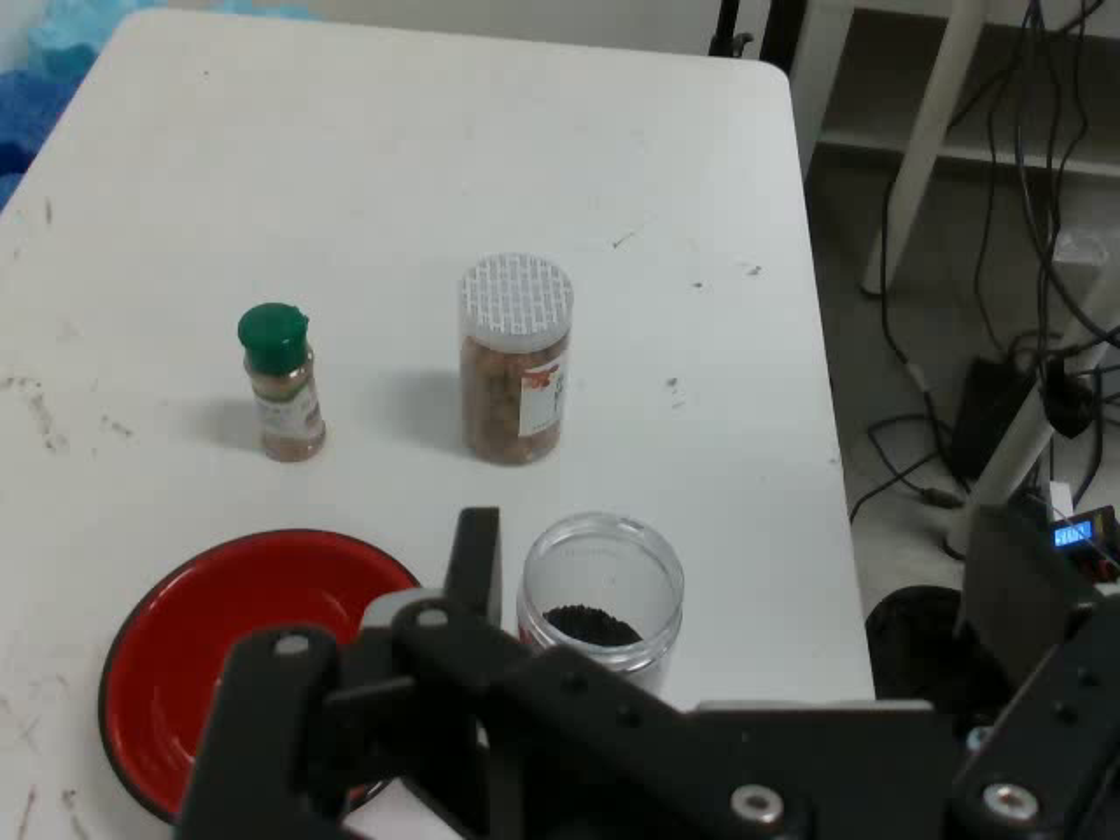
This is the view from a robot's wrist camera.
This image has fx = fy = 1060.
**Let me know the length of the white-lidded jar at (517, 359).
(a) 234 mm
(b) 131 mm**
b

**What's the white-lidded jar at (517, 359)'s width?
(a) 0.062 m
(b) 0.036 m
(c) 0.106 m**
a

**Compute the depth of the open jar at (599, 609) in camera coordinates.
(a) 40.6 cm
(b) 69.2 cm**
a

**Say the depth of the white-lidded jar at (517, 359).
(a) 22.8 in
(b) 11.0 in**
a

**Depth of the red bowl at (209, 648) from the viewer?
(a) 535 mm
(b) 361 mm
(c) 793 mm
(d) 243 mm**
a

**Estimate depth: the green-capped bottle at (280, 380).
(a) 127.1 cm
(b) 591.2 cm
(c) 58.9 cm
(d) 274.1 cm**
c

